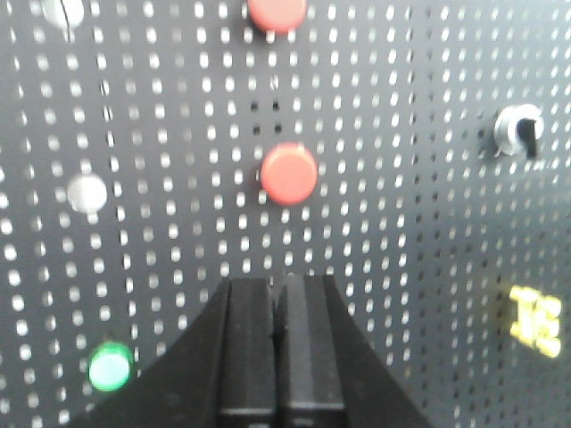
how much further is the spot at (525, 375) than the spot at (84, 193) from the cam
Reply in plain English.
In this image, the spot at (525, 375) is behind the spot at (84, 193) by roughly 13.3 cm.
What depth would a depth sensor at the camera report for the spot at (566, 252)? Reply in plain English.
The picture puts the spot at (566, 252) at a depth of 40.9 cm.
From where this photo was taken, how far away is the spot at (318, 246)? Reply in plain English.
Seen from the camera, the spot at (318, 246) lies at a depth of 32.5 cm.
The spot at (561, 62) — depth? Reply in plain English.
The spot at (561, 62) lies at roughly 38.3 cm from the camera.
